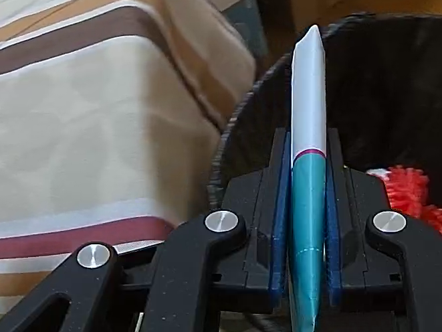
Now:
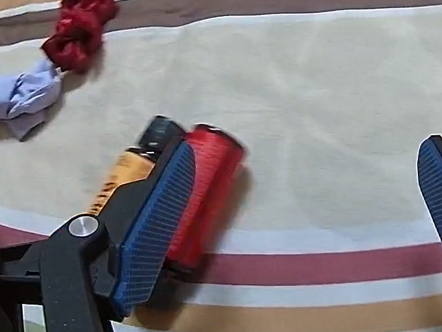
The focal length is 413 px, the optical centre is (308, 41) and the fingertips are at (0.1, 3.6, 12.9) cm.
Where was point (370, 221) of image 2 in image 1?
[9, 219]
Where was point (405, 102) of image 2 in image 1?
[47, 130]
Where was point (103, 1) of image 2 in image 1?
out of view
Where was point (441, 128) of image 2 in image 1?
[61, 148]
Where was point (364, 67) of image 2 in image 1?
[30, 107]
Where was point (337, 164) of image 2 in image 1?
[0, 181]
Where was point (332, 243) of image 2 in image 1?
out of view
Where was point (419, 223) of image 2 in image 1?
[33, 220]
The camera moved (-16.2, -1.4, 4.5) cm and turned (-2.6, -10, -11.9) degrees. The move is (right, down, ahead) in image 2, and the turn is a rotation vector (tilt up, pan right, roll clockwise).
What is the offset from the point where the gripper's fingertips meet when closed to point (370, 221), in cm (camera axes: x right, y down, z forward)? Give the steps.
Same point in image 1: (9, 219)
Lens distortion: too large to triangulate
Estimated depth ≈ 14.2 cm
Right of the camera ≈ 2.3 cm
Down from the camera ≈ 6.7 cm
From the fingertips = (right, down, depth) - fingertips = (2.3, 6.7, 14.2) - (0.1, 3.6, 12.9) = (2.2, 3.1, 1.3) cm
Between the fingers? no
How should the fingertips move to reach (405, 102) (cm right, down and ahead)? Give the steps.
Same point in image 1: (47, 130)
Lens distortion: too large to triangulate
Estimated depth ≈ 17.8 cm
Right of the camera = (x - centre x) * depth / focal length = (405 - 308) * 17.8 / 413 = 4.2 cm
Down from the camera = (y - centre y) * depth / focal length = (102 - 41) * 17.8 / 413 = 2.6 cm
From the fingertips = (right, down, depth) - fingertips = (4.2, 2.6, 17.8) - (0.1, 3.6, 12.9) = (4.1, -1.0, 4.9) cm
Between the fingers? no
